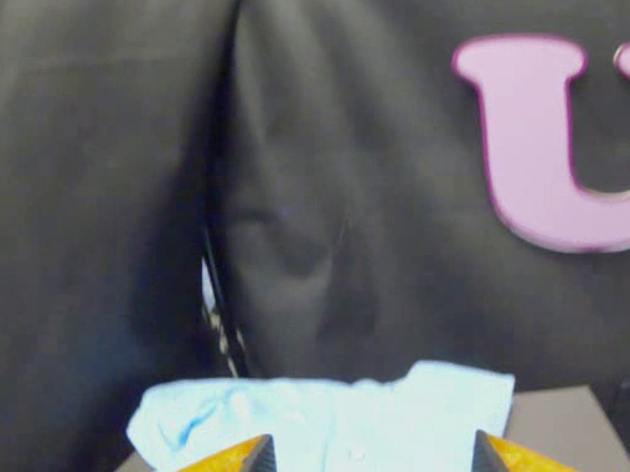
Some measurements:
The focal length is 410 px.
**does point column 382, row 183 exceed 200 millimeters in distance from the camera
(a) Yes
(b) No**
(a) Yes

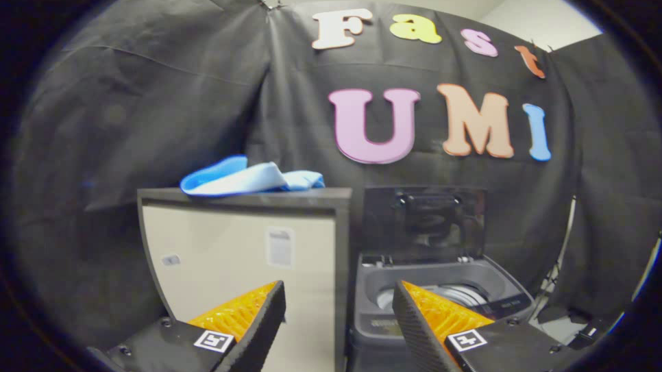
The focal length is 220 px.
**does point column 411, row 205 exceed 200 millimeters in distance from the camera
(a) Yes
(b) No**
(a) Yes

